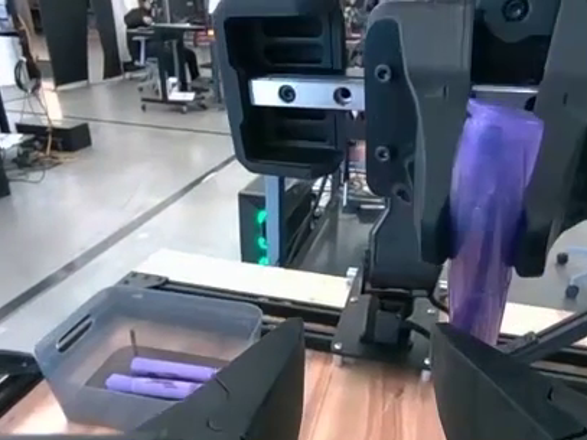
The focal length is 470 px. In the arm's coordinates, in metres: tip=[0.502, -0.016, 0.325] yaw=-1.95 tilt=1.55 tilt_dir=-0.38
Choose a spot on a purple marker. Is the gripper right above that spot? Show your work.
Purple marker: pixel (144, 383)
Going straight down, the gripper lands at: (378, 346)
Gap right in the image ~ -0.196 m
Gap up in the image ~ 0.314 m, ignoring height (the point only appears below the landing spot because of the viewpoint)
Image right, in the arm's axes = (cos(yaw), sin(yaw)) = (cos(-1.95), sin(-1.95)) = (-0.370, -0.929)
Image up, in the arm's axes = (-sin(yaw), cos(yaw)) = (0.929, -0.370)
Move = gap right * image right + gap up * image up = -0.196 * (-0.370, -0.929) + 0.314 * (0.929, -0.370) = (0.364, 0.066) m
Goal = tip + move = (0.502, -0.016) + (0.364, 0.066) = (0.866, 0.050) m
Length of the move = sqrt(0.364**2 + 0.066**2) = 0.370 m
Lined up (within 0.02 m)? 0.370 >= 0.02, so no
